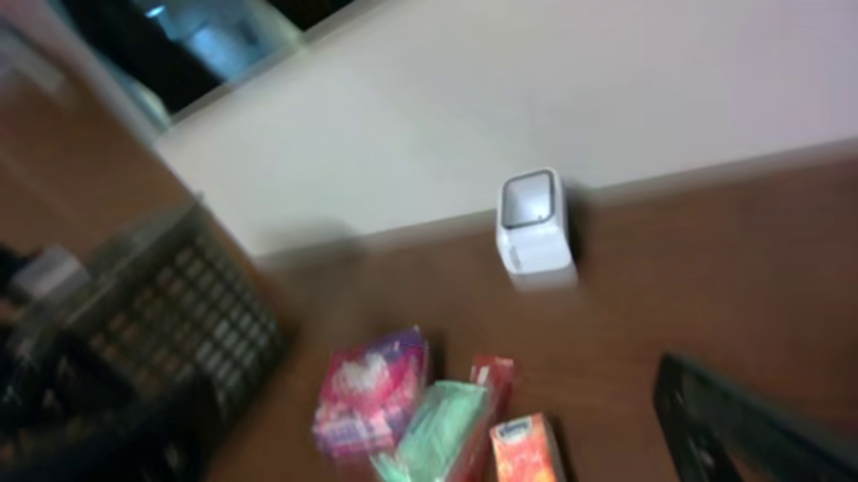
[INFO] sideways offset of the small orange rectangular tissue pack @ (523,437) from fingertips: Right: 0.085 m
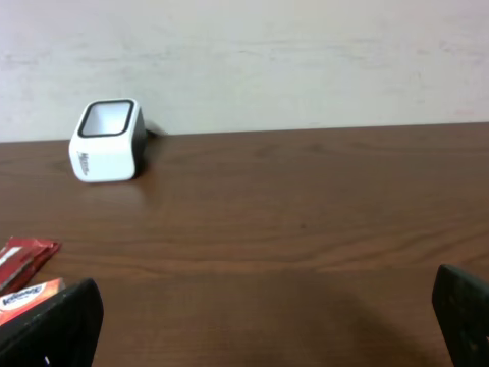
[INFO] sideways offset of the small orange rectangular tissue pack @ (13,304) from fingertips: Left: 0.197 m
